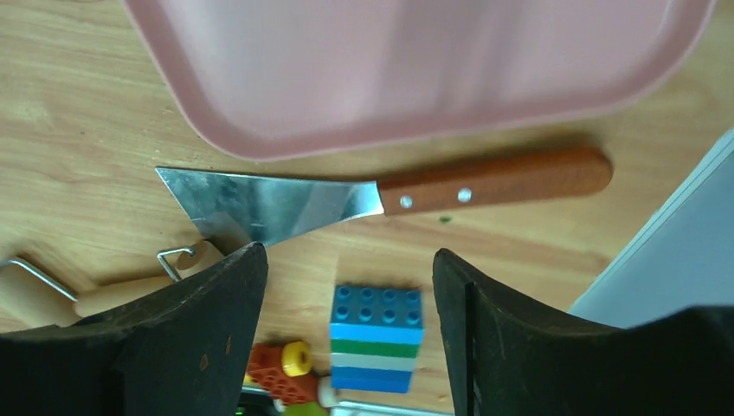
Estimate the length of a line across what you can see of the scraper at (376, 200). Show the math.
Actual size ≈ 23.4 cm
Opposite edges: (185, 210), (600, 189)
Size in pixels = √((600 - 185)² + (210 - 189)²) = 416 px
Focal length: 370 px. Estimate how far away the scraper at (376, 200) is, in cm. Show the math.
Distance from the camera = focal length × actual size / size in pixels = 370 × 23.4 / 416 = 20.8 cm
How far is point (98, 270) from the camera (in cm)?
28.1
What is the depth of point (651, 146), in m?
0.186
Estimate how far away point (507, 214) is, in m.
0.220
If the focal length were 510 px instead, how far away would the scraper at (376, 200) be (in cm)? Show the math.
Distance from the camera = focal length × actual size / size in pixels = 510 × 23.4 / 416 = 28.7 cm
